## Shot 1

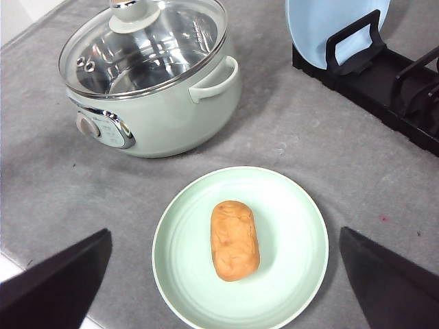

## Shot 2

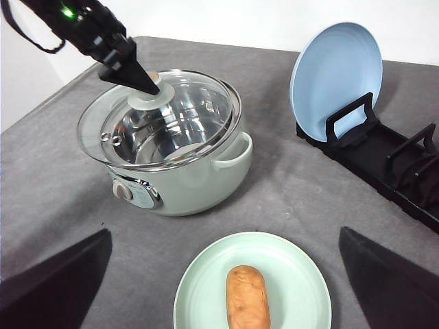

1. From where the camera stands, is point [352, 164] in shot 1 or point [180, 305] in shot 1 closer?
point [180, 305] in shot 1
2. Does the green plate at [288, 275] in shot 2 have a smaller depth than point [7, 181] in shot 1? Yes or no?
Yes.
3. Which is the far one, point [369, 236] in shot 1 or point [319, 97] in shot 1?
point [319, 97] in shot 1
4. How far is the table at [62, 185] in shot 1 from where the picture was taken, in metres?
0.480
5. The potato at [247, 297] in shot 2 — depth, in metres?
0.368
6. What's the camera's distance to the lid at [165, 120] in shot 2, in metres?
0.608
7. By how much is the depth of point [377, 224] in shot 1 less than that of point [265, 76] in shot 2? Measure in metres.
0.416
